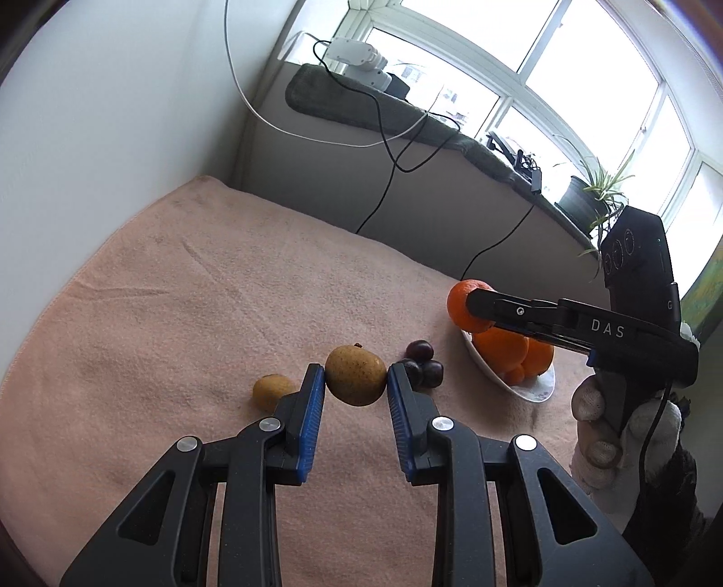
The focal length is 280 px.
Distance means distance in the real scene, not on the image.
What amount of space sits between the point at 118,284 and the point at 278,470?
206 mm

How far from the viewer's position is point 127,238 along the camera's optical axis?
189 mm

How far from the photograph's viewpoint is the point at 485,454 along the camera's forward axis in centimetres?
6.8

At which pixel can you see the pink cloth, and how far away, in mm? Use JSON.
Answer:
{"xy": [204, 280], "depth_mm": 210}

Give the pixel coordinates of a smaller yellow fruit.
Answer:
(274, 392)

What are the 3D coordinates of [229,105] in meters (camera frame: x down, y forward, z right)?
(-0.277, 0.293, -0.180)

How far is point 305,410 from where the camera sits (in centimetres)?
8.8

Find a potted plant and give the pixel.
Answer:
(588, 194)

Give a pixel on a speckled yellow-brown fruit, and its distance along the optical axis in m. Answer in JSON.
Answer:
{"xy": [355, 357], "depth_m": 0.121}

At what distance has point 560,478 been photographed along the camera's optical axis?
48mm

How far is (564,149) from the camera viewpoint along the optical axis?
953 mm

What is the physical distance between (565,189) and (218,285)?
0.84 meters

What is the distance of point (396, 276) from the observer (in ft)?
1.09

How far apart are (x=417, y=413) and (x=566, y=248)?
66.1 centimetres

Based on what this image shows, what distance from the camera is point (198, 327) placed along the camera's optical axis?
18.2 centimetres

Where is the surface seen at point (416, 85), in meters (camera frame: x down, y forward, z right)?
(-0.933, 0.919, 0.258)

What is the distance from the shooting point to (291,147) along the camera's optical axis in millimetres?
416

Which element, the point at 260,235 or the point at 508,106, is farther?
the point at 508,106

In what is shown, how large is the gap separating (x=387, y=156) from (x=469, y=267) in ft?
0.94

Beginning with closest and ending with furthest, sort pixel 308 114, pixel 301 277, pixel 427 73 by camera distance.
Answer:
pixel 301 277
pixel 308 114
pixel 427 73

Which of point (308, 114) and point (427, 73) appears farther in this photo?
point (427, 73)
